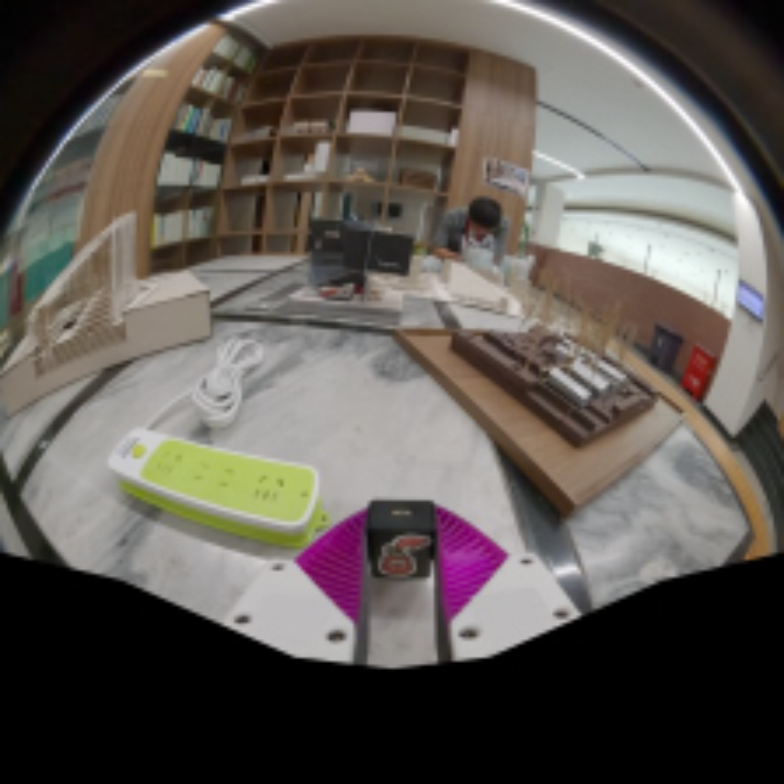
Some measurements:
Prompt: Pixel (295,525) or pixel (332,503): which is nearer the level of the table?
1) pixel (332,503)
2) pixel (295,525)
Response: 1

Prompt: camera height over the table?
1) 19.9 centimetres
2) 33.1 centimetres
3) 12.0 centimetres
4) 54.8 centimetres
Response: 1

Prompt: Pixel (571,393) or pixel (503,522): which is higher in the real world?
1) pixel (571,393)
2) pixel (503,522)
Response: 1

